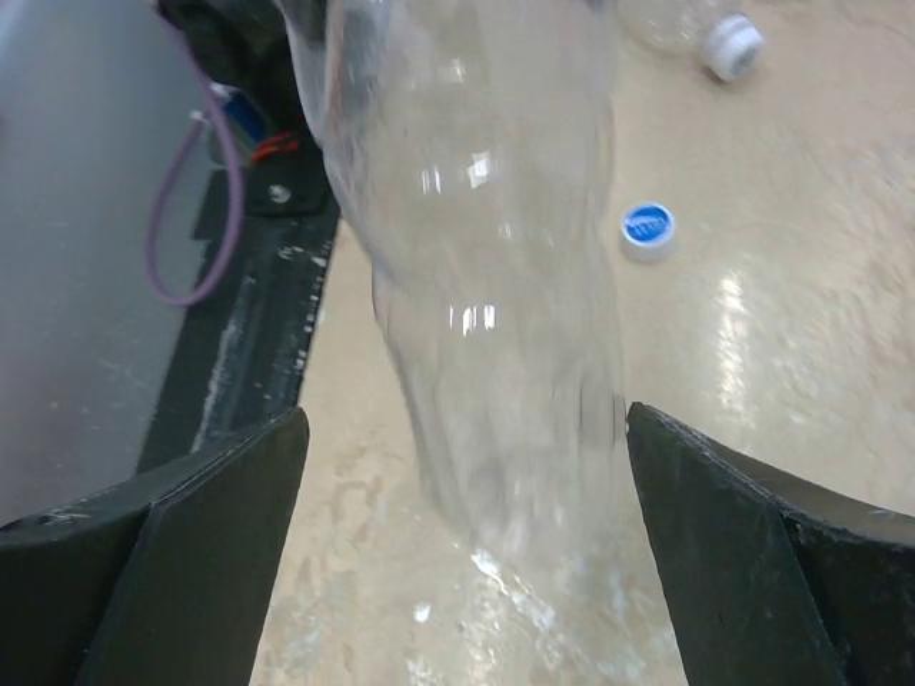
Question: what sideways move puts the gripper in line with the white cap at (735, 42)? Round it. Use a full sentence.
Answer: I need to move sideways to line up with the white cap at (735, 42), and the move is 16 cm to the right.

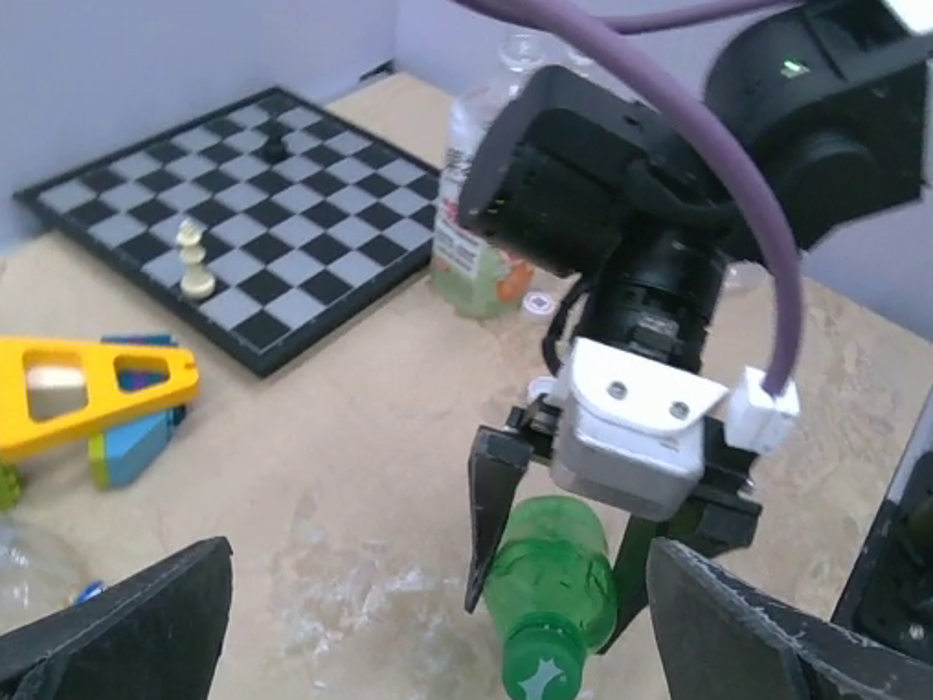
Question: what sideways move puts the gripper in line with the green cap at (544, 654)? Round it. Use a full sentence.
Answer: I need to move sideways to line up with the green cap at (544, 654), and the move is 3 cm to the right.

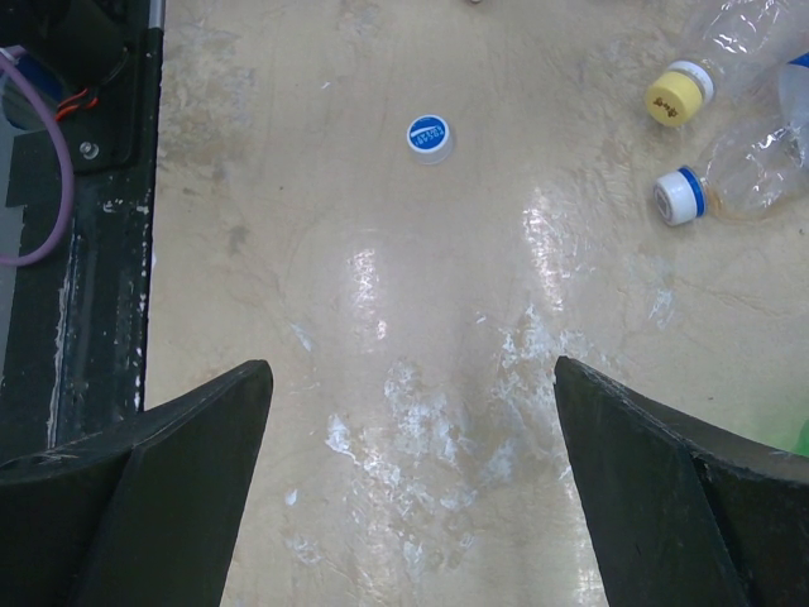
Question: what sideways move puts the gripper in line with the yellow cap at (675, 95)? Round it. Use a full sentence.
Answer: I need to move sideways to line up with the yellow cap at (675, 95), and the move is 15 cm to the right.

